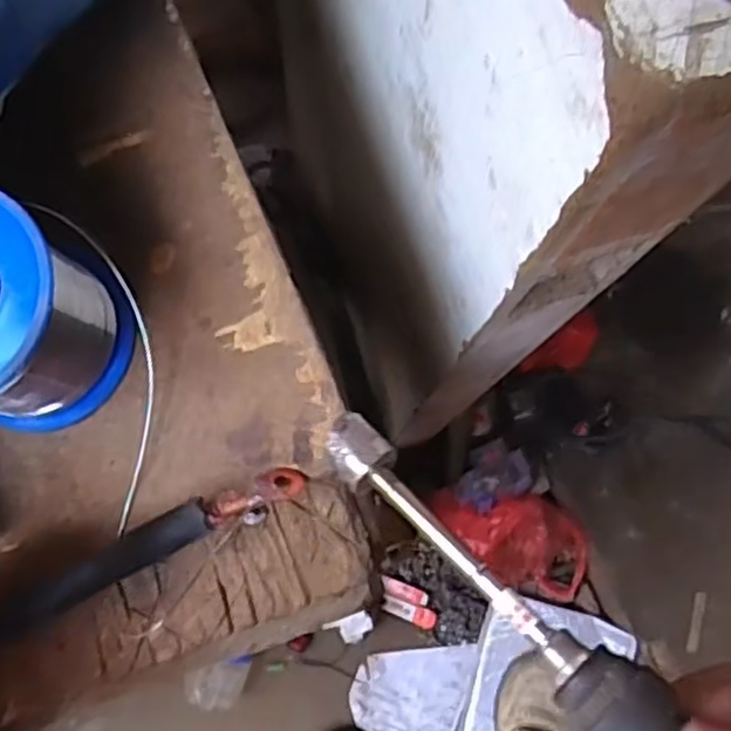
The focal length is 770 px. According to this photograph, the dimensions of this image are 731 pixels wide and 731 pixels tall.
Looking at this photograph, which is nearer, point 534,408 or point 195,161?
point 195,161

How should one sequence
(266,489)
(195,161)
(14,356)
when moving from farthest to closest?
(195,161) → (266,489) → (14,356)

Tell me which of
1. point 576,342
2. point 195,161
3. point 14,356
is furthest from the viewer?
point 576,342

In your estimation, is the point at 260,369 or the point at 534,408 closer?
the point at 260,369

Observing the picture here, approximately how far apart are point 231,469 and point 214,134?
118 mm

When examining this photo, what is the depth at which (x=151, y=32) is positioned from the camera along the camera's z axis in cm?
28.4

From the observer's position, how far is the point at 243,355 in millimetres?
259

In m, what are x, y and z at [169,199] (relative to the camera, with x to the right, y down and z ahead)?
(-0.069, -0.058, 0.270)

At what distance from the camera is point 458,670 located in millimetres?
1035

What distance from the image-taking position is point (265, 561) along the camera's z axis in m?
0.262

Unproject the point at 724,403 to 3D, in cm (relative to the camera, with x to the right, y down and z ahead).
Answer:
(46.9, 5.0, 100.6)

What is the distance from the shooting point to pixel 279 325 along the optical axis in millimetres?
259

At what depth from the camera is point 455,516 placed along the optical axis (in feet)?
3.385

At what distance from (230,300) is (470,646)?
35.19 inches

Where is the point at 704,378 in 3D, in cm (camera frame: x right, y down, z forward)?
(44.8, 1.8, 101.8)

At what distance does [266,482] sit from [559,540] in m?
0.822

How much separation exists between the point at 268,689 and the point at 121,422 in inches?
35.15

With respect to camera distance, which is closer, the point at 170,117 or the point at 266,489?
the point at 266,489

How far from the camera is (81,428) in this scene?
10.26 inches

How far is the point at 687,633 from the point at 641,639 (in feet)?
0.186

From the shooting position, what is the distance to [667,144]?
182 mm

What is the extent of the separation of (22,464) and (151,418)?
0.156 feet

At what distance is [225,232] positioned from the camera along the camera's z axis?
26.6 cm
